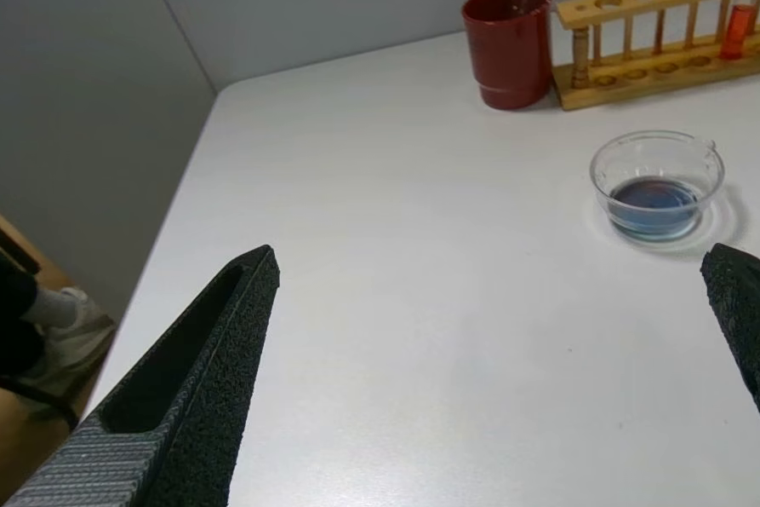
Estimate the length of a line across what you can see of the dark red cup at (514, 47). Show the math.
Physical size ≈ 7.5 cm
Edges: (470, 47), (550, 47)
Apparent size = 550 − 470 = 80 px
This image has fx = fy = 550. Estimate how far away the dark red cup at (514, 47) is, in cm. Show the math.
Distance = focal length × physical size / apparent size = 550 × 7.5 / 80 = 51.6 cm
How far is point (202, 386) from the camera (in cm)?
8.4
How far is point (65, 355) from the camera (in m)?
1.27
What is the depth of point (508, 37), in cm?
47.1
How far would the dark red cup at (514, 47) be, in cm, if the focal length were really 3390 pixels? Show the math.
Distance = focal length × physical size / apparent size = 3390 × 7.5 / 80 = 317.8 cm
